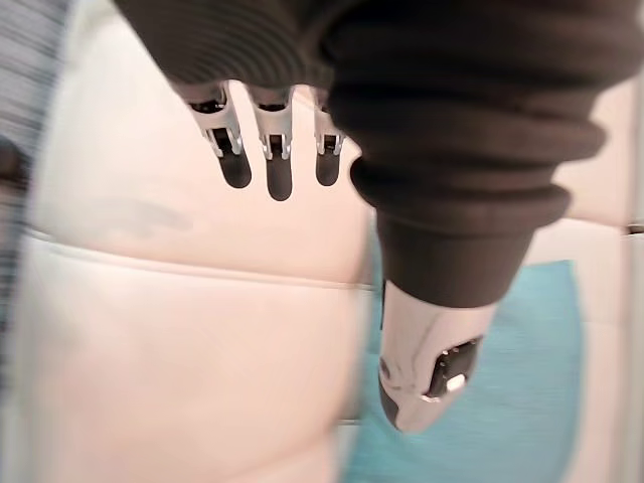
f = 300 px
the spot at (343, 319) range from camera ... 407 millimetres
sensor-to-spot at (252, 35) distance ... 61 millimetres
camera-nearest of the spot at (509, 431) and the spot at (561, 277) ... the spot at (509, 431)
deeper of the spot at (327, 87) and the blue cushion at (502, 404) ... the blue cushion at (502, 404)
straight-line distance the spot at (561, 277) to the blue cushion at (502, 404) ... 244 millimetres
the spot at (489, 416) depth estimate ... 370 millimetres
